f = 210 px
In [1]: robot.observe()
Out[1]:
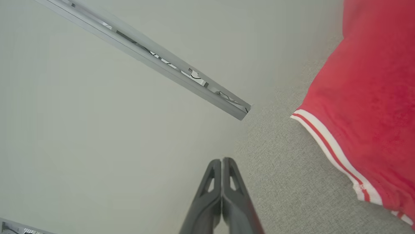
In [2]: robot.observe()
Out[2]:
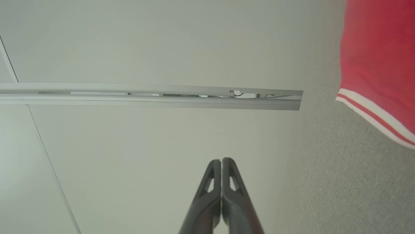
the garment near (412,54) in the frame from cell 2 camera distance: 11 cm
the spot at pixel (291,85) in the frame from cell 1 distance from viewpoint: 36 cm
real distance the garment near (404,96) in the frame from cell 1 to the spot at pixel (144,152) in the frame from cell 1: 82 cm
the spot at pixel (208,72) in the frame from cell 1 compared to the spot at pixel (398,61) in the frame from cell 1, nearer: The spot at pixel (398,61) in the frame from cell 1
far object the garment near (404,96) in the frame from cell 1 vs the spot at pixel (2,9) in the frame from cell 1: The spot at pixel (2,9) in the frame from cell 1
